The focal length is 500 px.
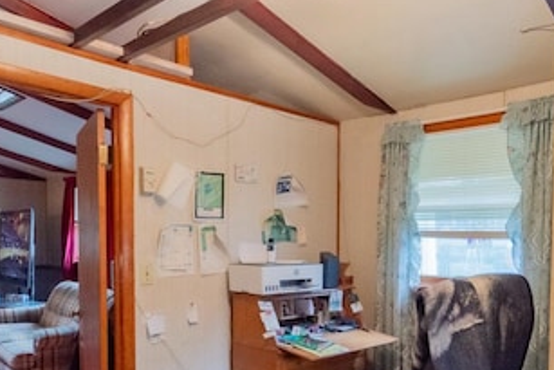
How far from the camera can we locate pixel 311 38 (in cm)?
290

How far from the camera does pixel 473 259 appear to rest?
2.91 meters

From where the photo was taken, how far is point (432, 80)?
2.95 metres

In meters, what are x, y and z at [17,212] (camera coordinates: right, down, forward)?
(-3.44, 0.43, 7.25)

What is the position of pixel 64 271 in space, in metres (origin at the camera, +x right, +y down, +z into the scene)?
(-2.85, 1.23, 7.14)

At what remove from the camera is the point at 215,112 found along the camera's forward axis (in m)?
2.99

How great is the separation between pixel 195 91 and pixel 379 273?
1.58 m

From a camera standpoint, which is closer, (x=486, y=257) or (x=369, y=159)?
(x=486, y=257)

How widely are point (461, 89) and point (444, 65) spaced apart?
0.24 meters

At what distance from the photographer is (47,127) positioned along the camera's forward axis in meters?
5.22

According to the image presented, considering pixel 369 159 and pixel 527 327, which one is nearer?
pixel 527 327

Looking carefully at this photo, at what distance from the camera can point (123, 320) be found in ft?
8.25

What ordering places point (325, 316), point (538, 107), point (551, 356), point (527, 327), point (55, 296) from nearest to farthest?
point (551, 356) < point (527, 327) < point (538, 107) < point (325, 316) < point (55, 296)

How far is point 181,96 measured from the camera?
2.86m

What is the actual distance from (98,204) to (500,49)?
214 centimetres

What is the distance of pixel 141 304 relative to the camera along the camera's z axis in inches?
102

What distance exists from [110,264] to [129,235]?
0.82ft

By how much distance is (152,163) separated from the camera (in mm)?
2706

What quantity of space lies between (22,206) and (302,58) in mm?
5820

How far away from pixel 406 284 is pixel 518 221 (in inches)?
32.0

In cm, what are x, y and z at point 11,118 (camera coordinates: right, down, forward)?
(-249, -58, 529)

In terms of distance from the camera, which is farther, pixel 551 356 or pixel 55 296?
pixel 55 296

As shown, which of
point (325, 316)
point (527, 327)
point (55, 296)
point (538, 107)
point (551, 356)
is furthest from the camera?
point (55, 296)
